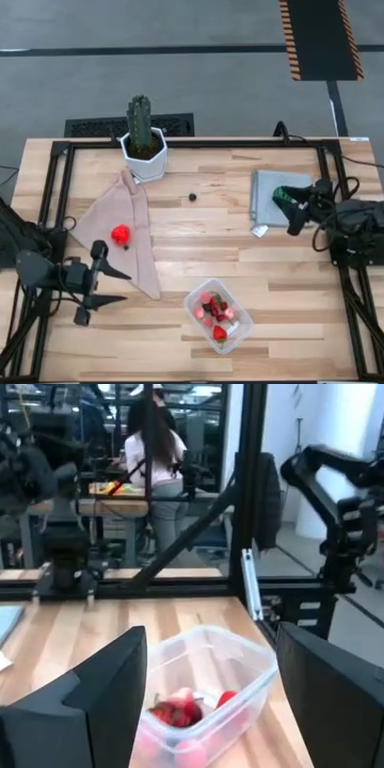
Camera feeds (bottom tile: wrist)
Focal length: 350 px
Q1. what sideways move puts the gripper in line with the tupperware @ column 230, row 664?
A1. Right by 5.5 centimeters

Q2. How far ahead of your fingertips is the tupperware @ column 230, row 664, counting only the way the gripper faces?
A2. 27.6 centimeters

